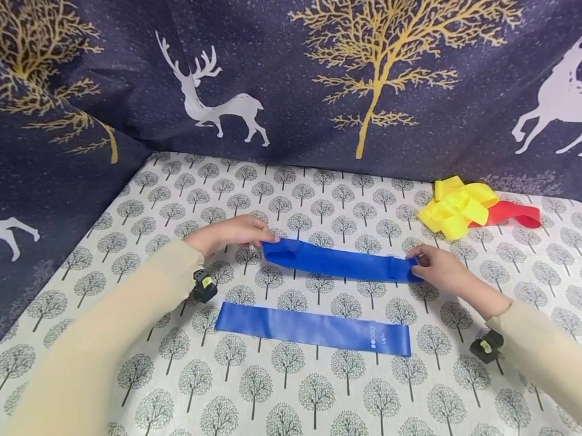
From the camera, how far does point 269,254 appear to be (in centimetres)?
45.9

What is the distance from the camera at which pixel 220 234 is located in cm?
41.9

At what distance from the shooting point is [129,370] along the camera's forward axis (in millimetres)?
417

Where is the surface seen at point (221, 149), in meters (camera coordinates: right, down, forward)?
(-0.157, -0.172, 0.652)

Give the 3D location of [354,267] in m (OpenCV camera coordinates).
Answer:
(0.113, 0.099, 0.502)

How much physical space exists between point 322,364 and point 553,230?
0.530 m

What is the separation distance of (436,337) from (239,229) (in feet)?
1.167

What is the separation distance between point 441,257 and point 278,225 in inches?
11.65

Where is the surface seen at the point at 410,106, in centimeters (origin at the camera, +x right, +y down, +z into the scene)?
(18.8, -19.7, 44.3)

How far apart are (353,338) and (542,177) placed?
0.526 meters

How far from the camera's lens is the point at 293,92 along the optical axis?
481mm

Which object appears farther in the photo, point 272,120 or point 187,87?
point 272,120

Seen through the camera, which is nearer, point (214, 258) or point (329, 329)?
point (329, 329)

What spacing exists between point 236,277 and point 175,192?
266 millimetres

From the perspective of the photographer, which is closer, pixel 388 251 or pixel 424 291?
pixel 424 291

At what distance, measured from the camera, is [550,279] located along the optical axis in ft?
1.563

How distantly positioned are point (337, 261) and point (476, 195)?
12.75 inches

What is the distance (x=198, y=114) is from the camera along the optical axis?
51.7 centimetres

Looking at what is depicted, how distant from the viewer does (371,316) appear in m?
0.452

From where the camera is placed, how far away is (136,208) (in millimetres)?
601

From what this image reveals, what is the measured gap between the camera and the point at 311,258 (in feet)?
1.693
